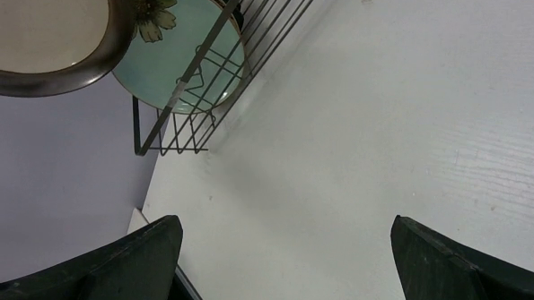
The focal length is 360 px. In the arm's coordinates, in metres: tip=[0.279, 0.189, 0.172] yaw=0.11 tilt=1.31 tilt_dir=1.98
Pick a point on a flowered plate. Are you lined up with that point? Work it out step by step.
Flowered plate: pixel (176, 15)
Spot straight below the gripper: (461, 249)
Gap right in the picture ≈ -0.270 m
Gap up in the picture ≈ 0.322 m
Picture right, in the arm's axes = (cos(yaw), sin(yaw)) = (cos(0.11), sin(0.11)) = (0.994, 0.110)
Picture up, in the arm's axes = (-sin(yaw), cos(yaw)) = (-0.110, 0.994)
Move = gap right × picture right + gap up × picture up = -0.270 × (0.994, 0.110) + 0.322 × (-0.110, 0.994) = (-0.304, 0.290) m
Target = tip + move = (0.279, 0.189) + (-0.304, 0.290) = (-0.025, 0.479) m
Length of the move = √((-0.304)² + 0.290²) = 0.420 m
Lined up (within 0.02 m)? 0.420 ≥ 0.02, so no
